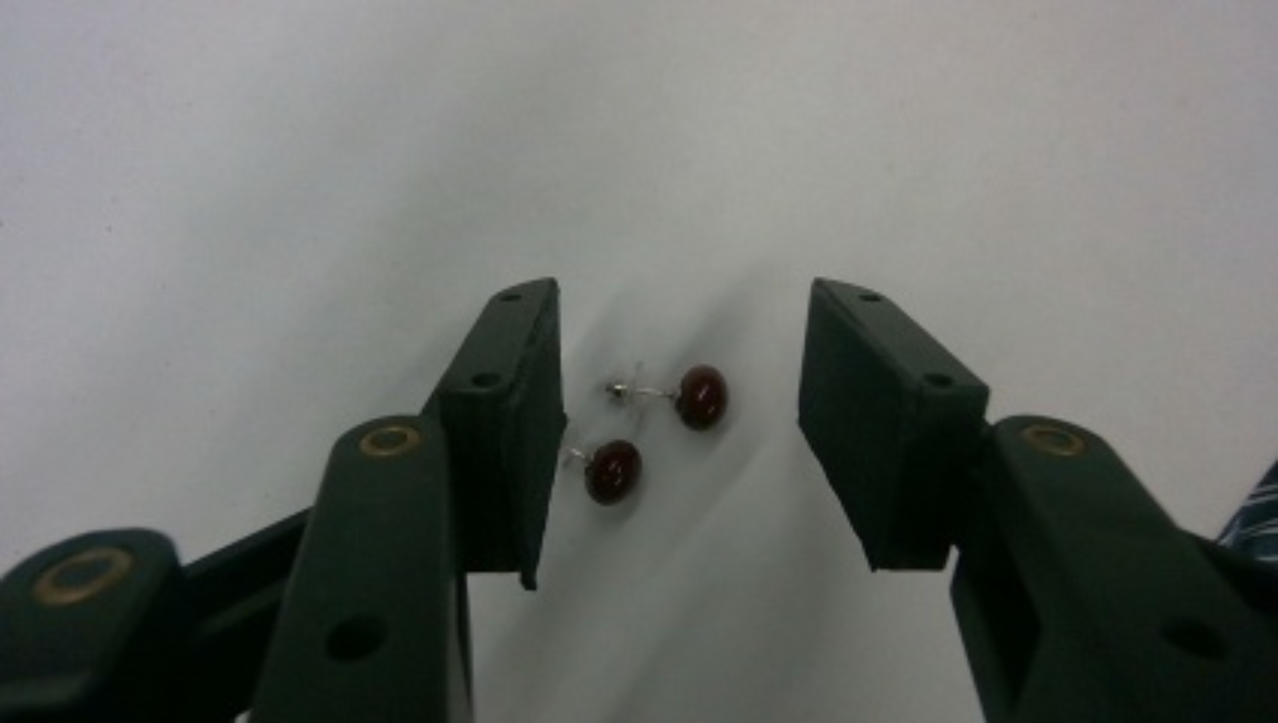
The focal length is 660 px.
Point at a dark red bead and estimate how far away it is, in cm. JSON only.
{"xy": [703, 387], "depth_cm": 11.4}
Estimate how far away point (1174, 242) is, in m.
0.124
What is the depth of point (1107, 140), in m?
0.124
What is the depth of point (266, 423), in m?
0.117
